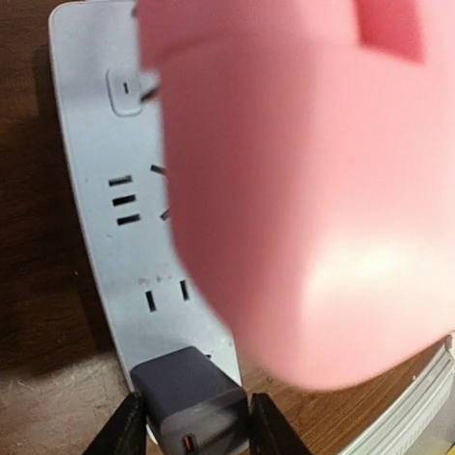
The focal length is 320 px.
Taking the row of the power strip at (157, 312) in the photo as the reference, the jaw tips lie below it.
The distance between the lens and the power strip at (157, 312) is 11 cm.
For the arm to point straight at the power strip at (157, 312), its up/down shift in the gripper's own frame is 2 cm up.
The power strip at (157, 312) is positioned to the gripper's left.
